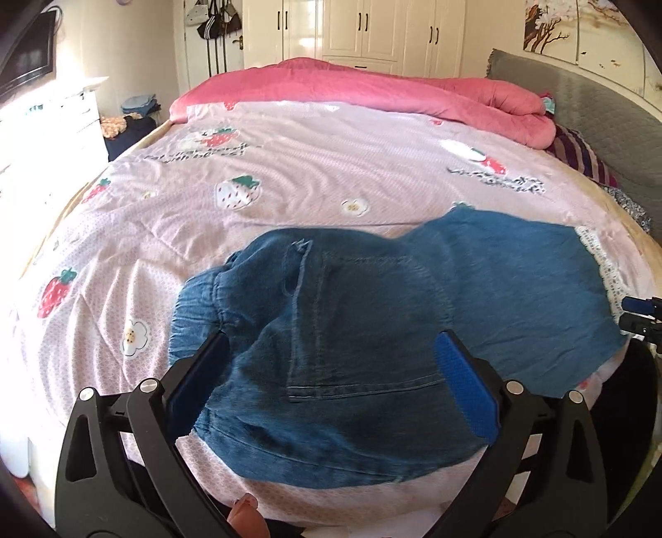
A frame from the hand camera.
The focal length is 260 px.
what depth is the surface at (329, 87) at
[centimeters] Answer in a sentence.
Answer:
The camera is 62 cm from the surface at (329, 87).
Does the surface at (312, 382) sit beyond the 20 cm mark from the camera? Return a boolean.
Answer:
false
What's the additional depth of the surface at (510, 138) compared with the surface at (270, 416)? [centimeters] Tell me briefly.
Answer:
Estimated 60 cm.
